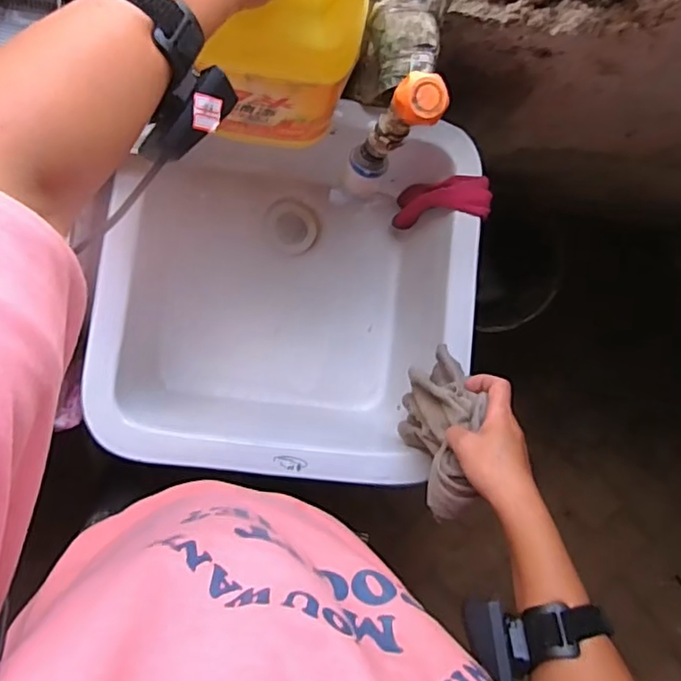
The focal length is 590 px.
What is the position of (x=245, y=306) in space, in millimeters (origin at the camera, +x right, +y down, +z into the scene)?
(-146, -58, 883)

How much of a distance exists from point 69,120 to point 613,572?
1705 mm

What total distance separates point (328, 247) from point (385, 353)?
0.18 m

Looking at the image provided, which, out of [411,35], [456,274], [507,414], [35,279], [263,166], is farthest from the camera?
[263,166]

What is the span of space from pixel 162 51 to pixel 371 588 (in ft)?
1.08

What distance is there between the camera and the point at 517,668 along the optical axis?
483mm

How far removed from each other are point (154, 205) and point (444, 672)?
0.68 meters

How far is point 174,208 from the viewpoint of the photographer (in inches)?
32.06

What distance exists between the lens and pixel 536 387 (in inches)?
61.53

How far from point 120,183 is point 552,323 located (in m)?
1.16

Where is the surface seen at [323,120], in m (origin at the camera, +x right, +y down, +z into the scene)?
(-0.020, -0.246, 0.625)

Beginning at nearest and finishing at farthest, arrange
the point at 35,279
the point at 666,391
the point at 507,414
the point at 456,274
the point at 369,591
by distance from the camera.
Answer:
the point at 35,279, the point at 369,591, the point at 507,414, the point at 456,274, the point at 666,391

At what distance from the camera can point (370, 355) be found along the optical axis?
90.7 cm

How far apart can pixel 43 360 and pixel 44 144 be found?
3.69 inches

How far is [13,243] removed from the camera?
8.57 inches

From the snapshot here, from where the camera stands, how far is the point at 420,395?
669 millimetres

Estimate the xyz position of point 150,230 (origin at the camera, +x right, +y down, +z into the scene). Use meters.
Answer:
(-0.268, -0.160, 0.807)

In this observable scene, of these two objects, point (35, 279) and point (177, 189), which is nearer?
point (35, 279)

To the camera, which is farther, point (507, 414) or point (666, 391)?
point (666, 391)

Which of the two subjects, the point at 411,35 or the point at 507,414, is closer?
the point at 411,35

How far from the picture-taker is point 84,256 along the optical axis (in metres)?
0.66

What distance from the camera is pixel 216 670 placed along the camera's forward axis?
232mm

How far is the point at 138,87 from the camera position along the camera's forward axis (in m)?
0.29
